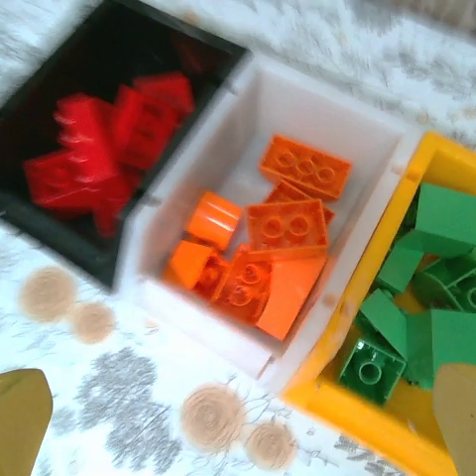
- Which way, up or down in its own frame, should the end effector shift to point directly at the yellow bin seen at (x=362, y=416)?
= down
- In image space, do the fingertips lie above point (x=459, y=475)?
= yes
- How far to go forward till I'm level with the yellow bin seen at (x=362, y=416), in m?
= 0.083
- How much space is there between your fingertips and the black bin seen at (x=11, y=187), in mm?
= 250
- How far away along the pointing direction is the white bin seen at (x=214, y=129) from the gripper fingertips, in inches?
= 6.9
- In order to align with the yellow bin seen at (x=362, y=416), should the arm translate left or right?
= right
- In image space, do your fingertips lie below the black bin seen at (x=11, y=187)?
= yes
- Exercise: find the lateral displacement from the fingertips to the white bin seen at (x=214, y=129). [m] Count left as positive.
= 0.014
